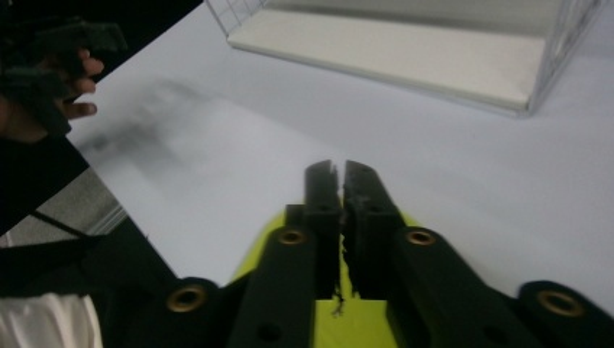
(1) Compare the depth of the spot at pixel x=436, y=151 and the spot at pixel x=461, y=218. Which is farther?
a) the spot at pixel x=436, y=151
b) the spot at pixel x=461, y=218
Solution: a
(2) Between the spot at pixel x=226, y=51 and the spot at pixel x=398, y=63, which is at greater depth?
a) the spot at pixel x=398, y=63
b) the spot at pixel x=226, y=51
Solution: b
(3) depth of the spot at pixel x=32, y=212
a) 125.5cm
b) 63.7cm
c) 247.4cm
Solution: a
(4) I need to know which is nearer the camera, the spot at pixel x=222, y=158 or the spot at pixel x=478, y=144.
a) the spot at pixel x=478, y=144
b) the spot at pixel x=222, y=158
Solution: a
